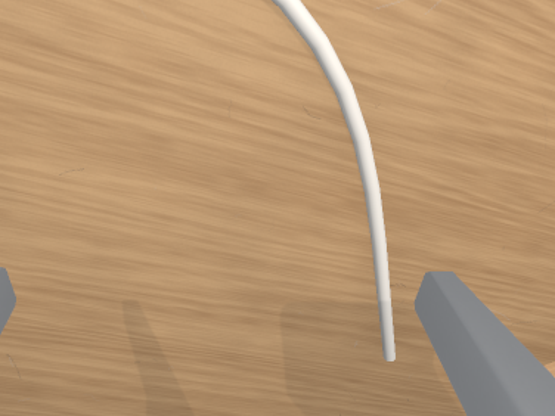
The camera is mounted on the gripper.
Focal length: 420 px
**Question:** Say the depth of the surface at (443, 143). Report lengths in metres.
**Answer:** About 0.174 m.

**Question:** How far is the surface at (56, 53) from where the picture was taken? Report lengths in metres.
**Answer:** About 0.126 m.

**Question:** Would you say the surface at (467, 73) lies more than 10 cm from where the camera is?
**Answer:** Yes.

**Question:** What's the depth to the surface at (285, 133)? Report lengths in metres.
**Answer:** About 0.157 m.

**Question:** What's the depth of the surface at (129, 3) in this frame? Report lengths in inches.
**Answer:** About 4.9 in.

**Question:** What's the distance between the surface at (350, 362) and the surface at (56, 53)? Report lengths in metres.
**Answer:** About 0.199 m.

